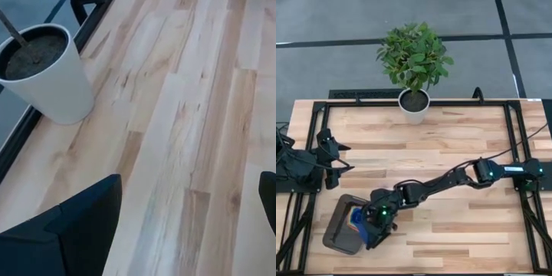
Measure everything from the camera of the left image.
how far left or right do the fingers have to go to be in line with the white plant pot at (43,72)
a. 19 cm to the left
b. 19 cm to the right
a
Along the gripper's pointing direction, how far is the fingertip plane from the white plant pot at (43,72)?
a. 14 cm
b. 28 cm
b
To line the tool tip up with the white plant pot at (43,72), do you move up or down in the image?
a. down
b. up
b
